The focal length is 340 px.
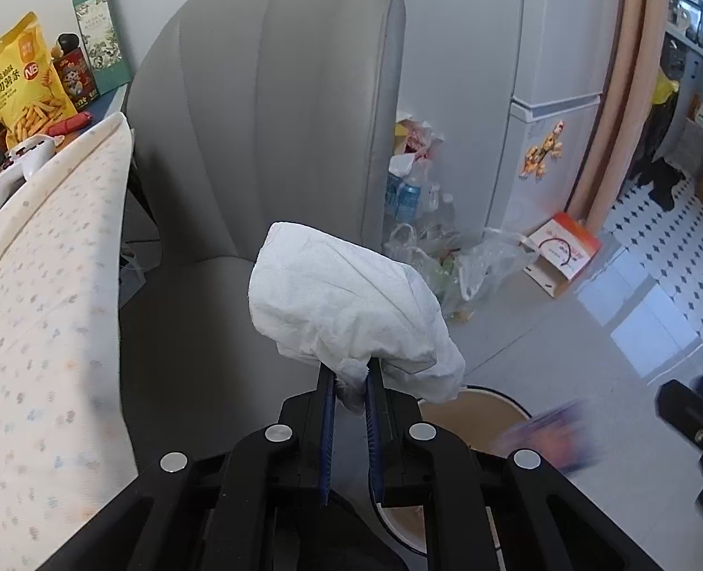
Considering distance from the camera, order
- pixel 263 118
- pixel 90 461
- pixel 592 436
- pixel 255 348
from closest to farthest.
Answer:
1. pixel 90 461
2. pixel 263 118
3. pixel 255 348
4. pixel 592 436

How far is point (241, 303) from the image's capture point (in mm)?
525

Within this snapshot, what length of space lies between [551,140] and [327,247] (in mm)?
863

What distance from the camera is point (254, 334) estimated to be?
491 millimetres

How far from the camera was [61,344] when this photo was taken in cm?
15.1

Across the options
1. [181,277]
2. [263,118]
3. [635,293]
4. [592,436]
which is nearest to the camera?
[263,118]

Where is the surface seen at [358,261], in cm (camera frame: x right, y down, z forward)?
(0.3, -0.9, 12.1)

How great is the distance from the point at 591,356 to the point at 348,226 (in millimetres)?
965

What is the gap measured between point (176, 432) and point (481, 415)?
0.448m

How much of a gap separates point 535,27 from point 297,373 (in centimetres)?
76.0

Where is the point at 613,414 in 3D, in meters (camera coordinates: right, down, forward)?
(0.766, 0.378, 0.723)

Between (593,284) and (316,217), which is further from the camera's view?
(593,284)

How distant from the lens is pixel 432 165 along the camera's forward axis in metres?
1.008

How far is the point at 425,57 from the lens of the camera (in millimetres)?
761

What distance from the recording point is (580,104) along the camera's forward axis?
0.678 m

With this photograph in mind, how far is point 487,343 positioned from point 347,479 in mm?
530

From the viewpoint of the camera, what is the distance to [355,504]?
2.165 feet

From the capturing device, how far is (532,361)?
2.827 feet

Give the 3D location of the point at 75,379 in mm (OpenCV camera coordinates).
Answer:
(-154, 53, 139)

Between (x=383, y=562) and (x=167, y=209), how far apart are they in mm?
633

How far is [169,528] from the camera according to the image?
0.045 metres

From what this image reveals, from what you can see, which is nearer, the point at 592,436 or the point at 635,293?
the point at 592,436

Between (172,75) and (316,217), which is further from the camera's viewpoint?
(172,75)
